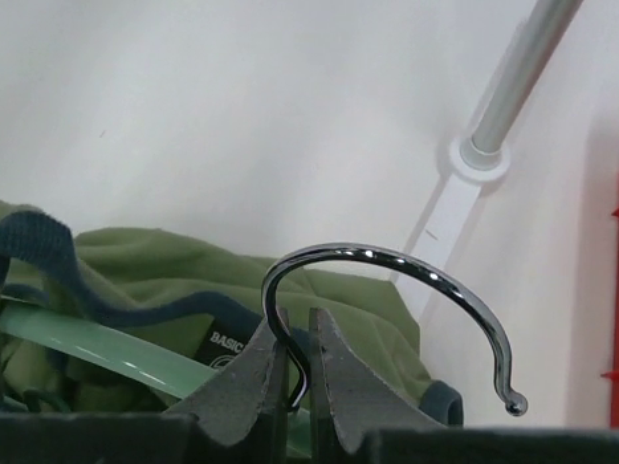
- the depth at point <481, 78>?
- 51 cm
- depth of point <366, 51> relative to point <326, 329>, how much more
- 40 cm
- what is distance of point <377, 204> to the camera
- 45 cm
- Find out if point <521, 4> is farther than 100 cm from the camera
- Nope
